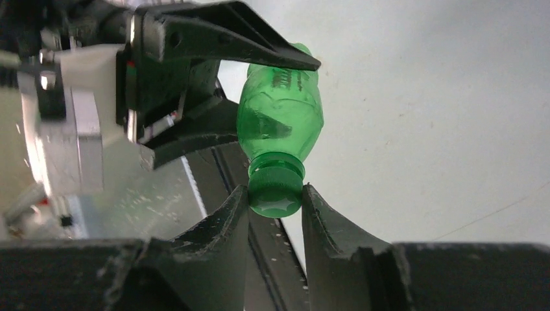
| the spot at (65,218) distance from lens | 26.4 inches |
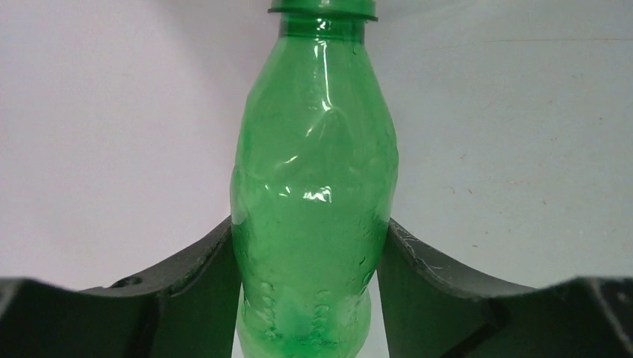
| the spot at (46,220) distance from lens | 22.8 inches |
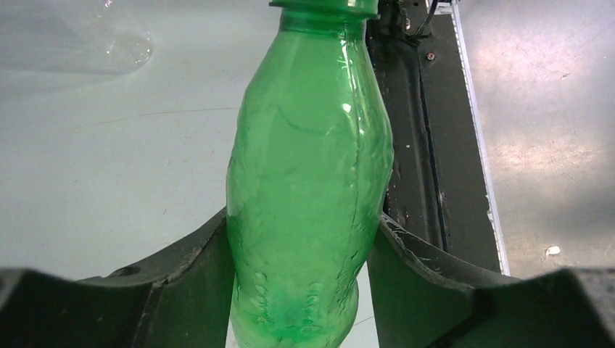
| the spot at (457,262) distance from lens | 3.3 inches |
